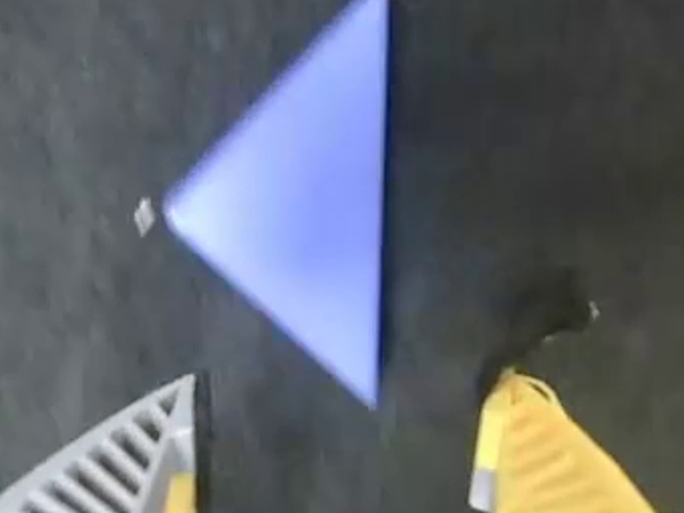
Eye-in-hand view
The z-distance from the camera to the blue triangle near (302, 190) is 0.146 m.
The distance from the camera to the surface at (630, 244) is 0.157 m.
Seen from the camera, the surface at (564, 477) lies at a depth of 0.111 m.
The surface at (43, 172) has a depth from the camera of 0.140 m.
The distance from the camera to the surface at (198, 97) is 0.138 m.
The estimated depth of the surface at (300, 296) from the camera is 0.153 m.
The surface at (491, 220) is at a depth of 0.153 m.
